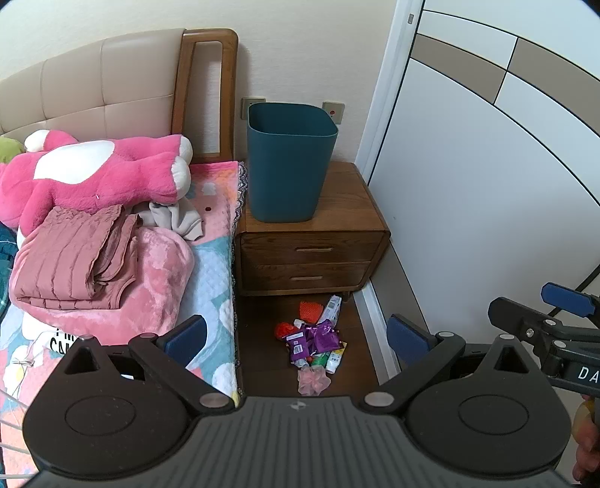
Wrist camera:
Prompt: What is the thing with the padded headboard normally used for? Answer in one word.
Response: Sleeping

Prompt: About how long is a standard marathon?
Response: A standard marathon is about 42.2 kilometers long.

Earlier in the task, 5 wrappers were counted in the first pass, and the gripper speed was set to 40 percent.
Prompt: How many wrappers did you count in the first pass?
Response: 5 wrappers

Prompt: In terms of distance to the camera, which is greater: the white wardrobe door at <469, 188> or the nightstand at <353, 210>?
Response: the nightstand

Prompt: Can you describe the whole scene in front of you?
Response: I see a bedroom corner with a bed on the left, holding a large pink and white plush toy and folded pink fabric. Beside it is a brown wooden nightstand with a dark teal container on top, and a small pile of colorful wrappers lies on the floor in front. A white panel with brown stripes is on the right, and parts of a black gripper are visible at the bottom.

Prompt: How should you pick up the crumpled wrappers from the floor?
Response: Pinch them gently, one at a time.

